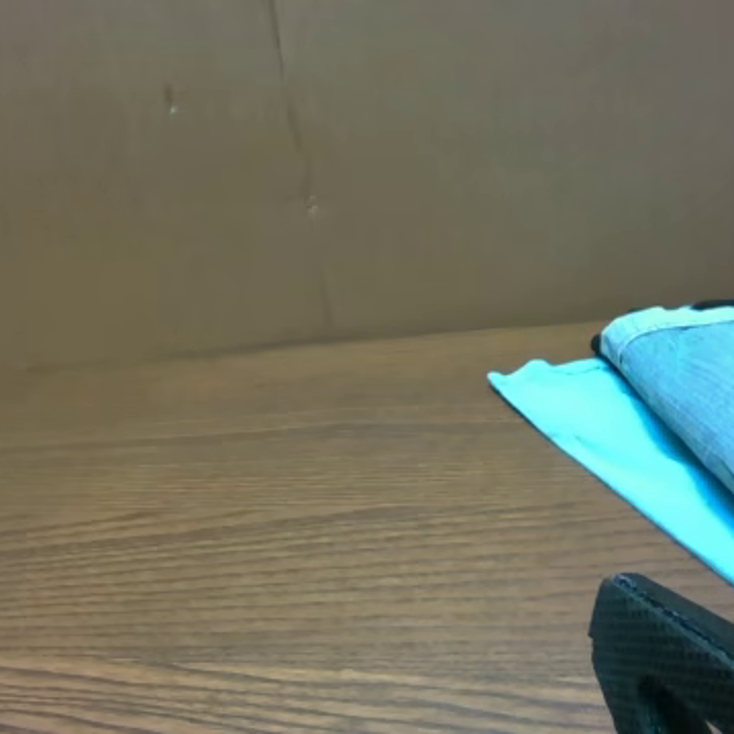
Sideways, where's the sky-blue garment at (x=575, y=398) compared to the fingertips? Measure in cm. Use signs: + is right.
+20.5
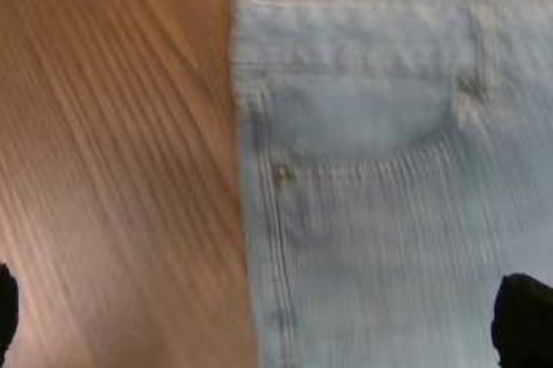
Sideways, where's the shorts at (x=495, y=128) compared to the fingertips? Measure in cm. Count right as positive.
+12.9
